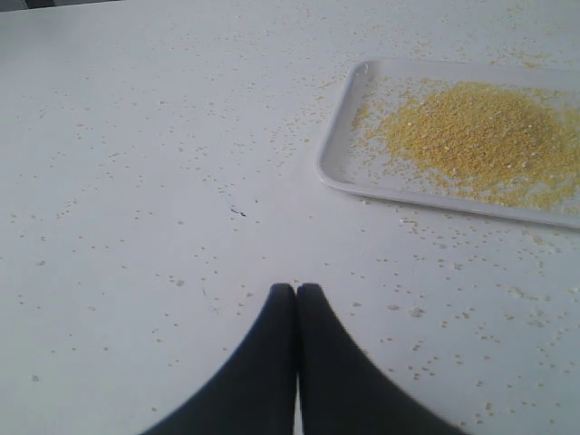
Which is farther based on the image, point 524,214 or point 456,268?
point 524,214

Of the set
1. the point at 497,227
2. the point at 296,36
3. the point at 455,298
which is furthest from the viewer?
the point at 296,36

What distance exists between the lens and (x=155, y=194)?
0.35 m

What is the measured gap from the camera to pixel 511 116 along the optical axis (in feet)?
1.22

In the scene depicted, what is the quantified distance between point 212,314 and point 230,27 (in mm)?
414

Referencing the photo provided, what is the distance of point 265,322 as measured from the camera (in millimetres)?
94

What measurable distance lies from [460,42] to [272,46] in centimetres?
20.9

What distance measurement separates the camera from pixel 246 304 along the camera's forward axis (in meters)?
0.27

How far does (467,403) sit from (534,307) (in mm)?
73

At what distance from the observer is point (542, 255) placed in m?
0.28

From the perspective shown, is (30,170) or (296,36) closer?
(30,170)

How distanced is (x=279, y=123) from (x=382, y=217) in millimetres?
144

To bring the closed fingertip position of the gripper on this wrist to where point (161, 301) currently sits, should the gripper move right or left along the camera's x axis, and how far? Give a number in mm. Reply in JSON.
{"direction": "left", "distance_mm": 81}

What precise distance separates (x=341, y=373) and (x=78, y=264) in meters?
0.28

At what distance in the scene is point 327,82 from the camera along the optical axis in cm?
45.2

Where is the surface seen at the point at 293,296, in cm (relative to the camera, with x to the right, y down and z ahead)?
(0.1, 2.4, 10.6)

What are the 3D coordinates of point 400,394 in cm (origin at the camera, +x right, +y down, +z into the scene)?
(1.7, 3.1, 7.0)

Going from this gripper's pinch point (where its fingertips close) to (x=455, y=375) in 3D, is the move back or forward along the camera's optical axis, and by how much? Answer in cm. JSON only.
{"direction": "forward", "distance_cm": 11.5}

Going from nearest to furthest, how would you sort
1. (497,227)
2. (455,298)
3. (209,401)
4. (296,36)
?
(209,401) → (455,298) → (497,227) → (296,36)

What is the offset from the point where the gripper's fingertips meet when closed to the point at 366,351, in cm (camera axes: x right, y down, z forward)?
(4.1, 5.3, 12.8)

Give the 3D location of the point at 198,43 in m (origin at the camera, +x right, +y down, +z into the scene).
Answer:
(-0.109, -0.185, 0.542)

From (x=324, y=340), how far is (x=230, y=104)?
376 mm

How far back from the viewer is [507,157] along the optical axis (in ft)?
1.12

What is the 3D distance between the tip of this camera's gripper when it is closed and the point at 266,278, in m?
0.17

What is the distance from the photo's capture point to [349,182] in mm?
343

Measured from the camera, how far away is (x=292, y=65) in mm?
483

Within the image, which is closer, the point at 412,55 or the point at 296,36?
the point at 412,55
